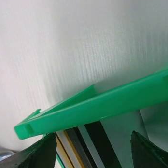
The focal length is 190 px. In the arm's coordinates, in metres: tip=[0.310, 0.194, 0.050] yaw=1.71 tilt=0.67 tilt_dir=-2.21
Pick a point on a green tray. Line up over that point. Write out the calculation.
Green tray: at (137, 96)
Spot straight below the gripper: (94, 135)
Gap right in the picture ≈ 0.044 m
Gap up in the picture ≈ 0.053 m
Picture right, in the arm's axes = (cos(yaw), sin(yaw)) = (cos(1.71), sin(1.71)) = (-0.139, 0.990)
Picture up, in the arm's axes = (-sin(yaw), cos(yaw)) = (-0.990, -0.139)
Move = gap right × picture right + gap up × picture up = 0.044 × (-0.139, 0.990) + 0.053 × (-0.990, -0.139) = (-0.059, 0.036) m
Goal = tip + move = (0.310, 0.194) + (-0.059, 0.036) = (0.251, 0.230) m
Length of the move = √((-0.059)² + 0.036²) = 0.069 m
Already lined up (within 0.02 m)? 0.069 ≥ 0.02, so no
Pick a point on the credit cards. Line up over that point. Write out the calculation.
Credit cards: at (104, 159)
Spot straight below the gripper: (94, 135)
Gap right in the picture ≈ 0.011 m
Gap up in the picture ≈ -0.019 m
Picture right, in the arm's axes = (cos(yaw), sin(yaw)) = (cos(1.71), sin(1.71)) = (-0.139, 0.990)
Picture up, in the arm's axes = (-sin(yaw), cos(yaw)) = (-0.990, -0.139)
Move = gap right × picture right + gap up × picture up = 0.011 × (-0.139, 0.990) + (-0.019) × (-0.990, -0.139) = (0.017, 0.014) m
Goal = tip + move = (0.310, 0.194) + (0.017, 0.014) = (0.327, 0.208) m
Length of the move = √(0.017² + 0.014²) = 0.022 m
Already lined up (within 0.02 m)? 0.022 ≥ 0.02, so no
